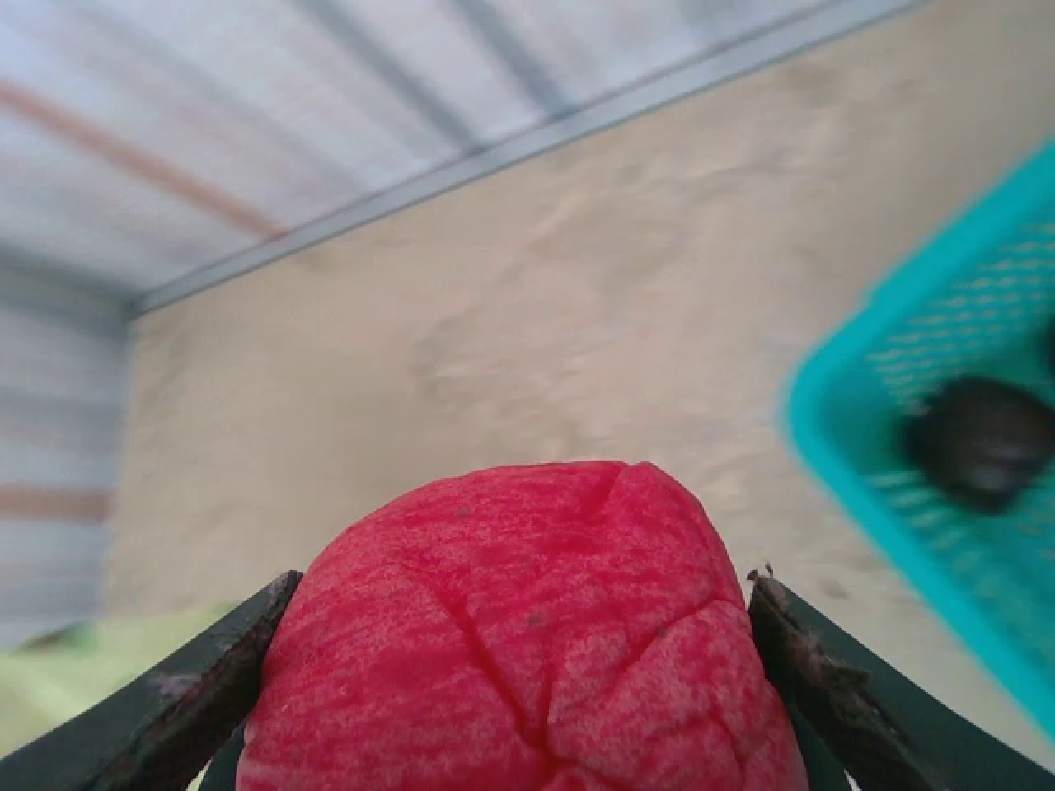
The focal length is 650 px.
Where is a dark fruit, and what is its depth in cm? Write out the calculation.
Position in the image: (983, 437)
Opposite edges: (937, 485), (1024, 392)
Apparent size = sqrt((1024 - 937)^2 + (485 - 392)^2) = 127 px
Physical size ≈ 5.2 cm
Distance = focal length * physical size / apparent size = 650 * 5.2 / 127 = 26.6 cm
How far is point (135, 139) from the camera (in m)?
0.546
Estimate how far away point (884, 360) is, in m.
0.275
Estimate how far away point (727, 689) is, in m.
0.072
